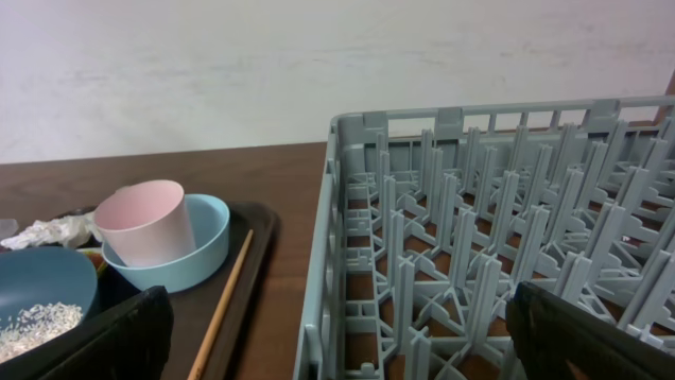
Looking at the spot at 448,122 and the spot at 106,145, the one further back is the spot at 106,145.
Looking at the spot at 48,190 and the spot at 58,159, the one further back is the spot at 58,159.
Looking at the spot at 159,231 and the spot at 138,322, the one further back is the spot at 159,231.
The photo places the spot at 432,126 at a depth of four hundred forty-two millimetres.
